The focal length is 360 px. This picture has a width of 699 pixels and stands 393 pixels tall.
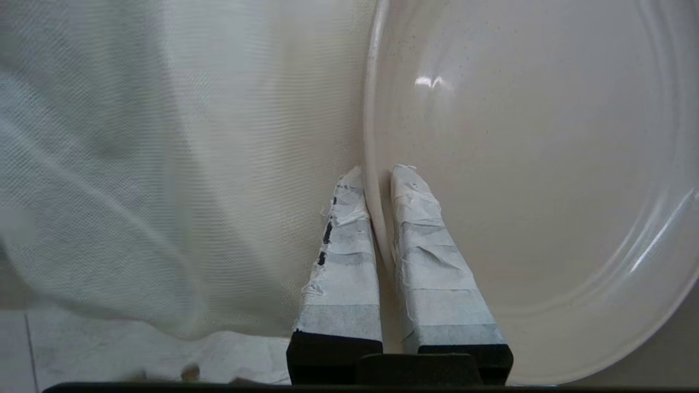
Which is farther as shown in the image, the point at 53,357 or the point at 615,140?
the point at 53,357

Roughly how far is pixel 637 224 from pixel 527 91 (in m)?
0.10

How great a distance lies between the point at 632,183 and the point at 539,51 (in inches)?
3.81

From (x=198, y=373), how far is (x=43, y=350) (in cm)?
20.7

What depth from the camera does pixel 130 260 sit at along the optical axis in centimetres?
12.2

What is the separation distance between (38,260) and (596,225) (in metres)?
0.24

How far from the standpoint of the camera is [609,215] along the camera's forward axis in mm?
192

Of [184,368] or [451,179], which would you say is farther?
[184,368]

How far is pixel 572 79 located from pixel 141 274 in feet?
0.68

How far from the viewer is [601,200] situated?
0.19 m

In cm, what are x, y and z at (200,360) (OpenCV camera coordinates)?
(-24.1, 25.3, 56.7)

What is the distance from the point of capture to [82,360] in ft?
1.64

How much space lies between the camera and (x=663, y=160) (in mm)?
190

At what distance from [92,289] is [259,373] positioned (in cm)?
55.7

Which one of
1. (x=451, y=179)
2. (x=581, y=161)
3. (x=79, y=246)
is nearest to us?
(x=79, y=246)

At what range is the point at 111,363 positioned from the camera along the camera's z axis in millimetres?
516

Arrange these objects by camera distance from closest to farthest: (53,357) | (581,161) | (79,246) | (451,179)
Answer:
1. (79,246)
2. (451,179)
3. (581,161)
4. (53,357)

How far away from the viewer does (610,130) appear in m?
0.19

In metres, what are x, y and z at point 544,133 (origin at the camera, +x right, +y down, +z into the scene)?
(0.096, -0.034, 0.176)

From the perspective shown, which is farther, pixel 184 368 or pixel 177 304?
pixel 184 368

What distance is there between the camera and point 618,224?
0.635ft

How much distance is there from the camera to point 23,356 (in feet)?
1.55

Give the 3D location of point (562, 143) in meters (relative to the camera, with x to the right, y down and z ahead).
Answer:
(0.108, -0.030, 0.180)
